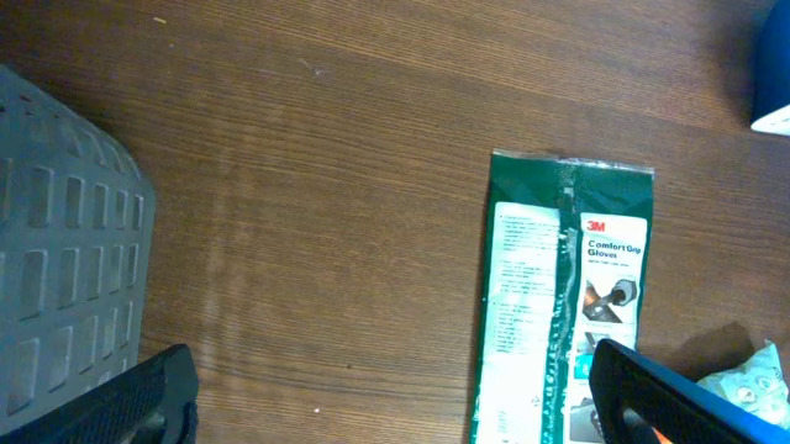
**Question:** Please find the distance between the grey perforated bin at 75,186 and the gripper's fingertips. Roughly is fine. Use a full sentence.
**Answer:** From the end effector fingertips to the grey perforated bin at 75,186 it is 20 cm.

